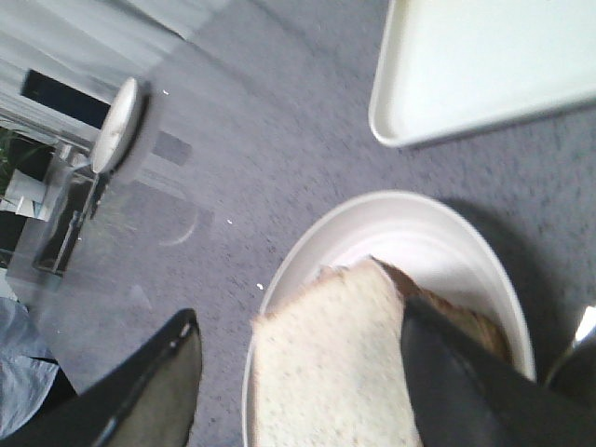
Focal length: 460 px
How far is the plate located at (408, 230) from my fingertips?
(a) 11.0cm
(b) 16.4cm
b
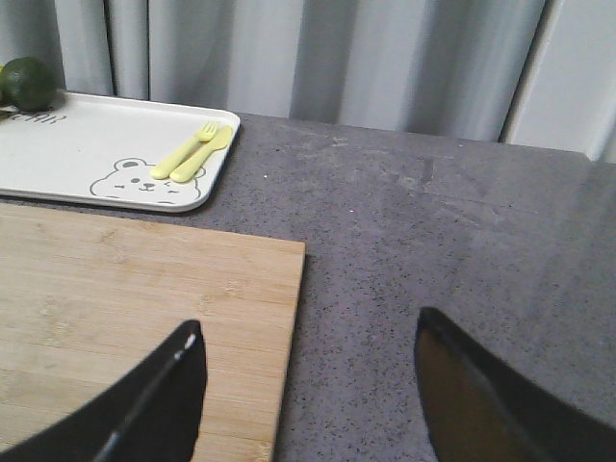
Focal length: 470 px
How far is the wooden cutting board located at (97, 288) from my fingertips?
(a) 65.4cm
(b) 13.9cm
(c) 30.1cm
c
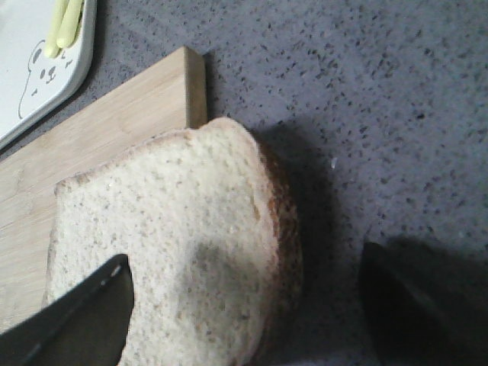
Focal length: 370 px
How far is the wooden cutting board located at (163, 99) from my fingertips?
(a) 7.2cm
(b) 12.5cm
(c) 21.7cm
b
